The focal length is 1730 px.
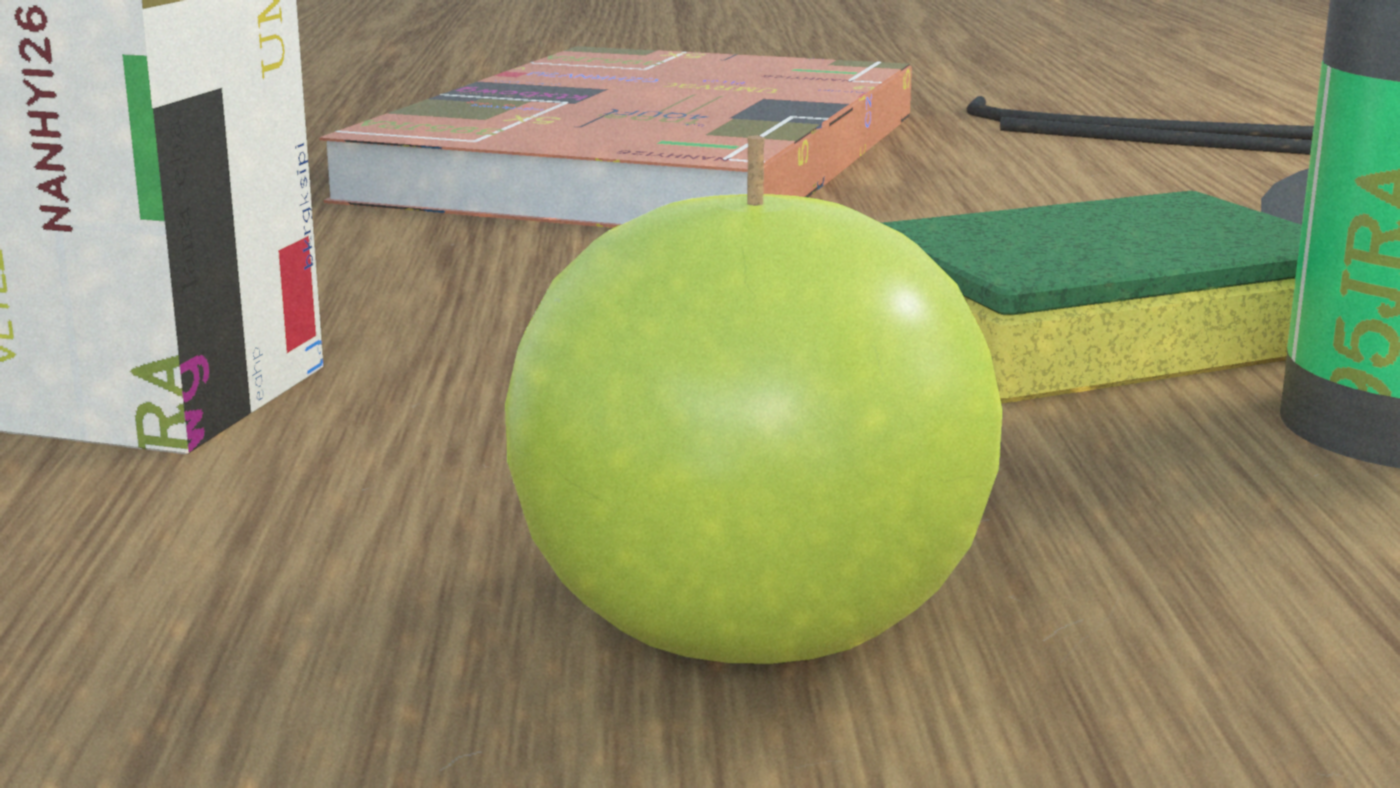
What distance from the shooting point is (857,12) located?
1048mm

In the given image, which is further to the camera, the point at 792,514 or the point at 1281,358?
the point at 1281,358

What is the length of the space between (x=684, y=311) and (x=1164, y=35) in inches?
30.78

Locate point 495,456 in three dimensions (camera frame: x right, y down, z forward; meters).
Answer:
(-0.042, 0.013, 0.359)

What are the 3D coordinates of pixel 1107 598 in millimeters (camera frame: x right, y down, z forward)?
(70, 35, 298)

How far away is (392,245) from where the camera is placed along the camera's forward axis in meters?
0.522

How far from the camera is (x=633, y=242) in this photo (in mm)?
257

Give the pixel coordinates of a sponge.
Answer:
(1118, 288)

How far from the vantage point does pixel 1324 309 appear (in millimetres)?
358

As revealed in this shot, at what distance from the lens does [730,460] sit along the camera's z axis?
9.32 inches

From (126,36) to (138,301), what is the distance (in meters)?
0.053

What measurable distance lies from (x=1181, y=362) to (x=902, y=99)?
1.063ft

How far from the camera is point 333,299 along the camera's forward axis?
0.468 metres

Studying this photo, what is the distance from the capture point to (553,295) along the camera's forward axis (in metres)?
0.262

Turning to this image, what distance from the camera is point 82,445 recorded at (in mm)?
365

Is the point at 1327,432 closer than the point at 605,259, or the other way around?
the point at 605,259

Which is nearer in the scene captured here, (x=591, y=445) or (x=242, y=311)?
(x=591, y=445)

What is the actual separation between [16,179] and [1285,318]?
0.286m
